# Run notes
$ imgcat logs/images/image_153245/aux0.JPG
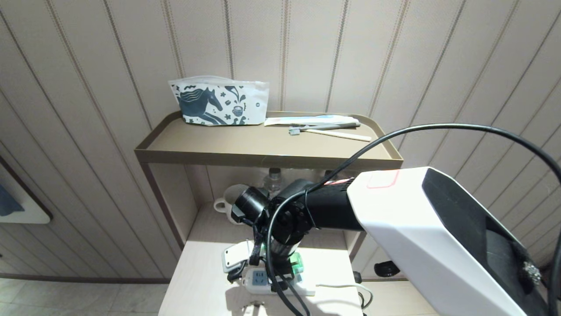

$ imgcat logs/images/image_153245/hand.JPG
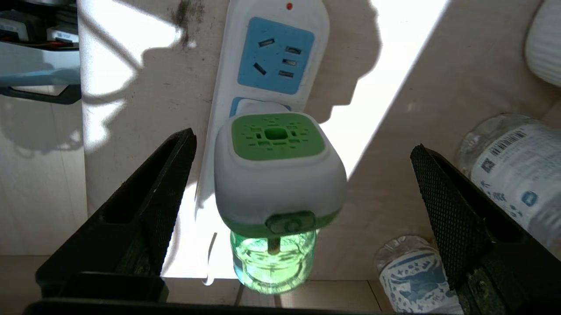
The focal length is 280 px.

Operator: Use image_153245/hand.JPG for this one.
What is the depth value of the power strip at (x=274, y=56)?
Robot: It's about 151 mm away.
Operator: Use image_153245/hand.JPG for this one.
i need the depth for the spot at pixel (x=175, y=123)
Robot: About 191 mm from the camera.
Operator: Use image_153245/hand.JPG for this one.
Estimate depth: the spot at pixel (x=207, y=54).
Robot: Estimated at 170 mm.
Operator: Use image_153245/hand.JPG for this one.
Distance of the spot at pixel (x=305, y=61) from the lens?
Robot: About 155 mm.
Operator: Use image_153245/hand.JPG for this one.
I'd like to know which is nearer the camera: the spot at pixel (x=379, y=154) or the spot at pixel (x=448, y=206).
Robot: The spot at pixel (x=448, y=206) is in front.
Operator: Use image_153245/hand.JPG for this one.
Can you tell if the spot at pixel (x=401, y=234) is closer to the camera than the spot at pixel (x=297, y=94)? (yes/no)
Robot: No.
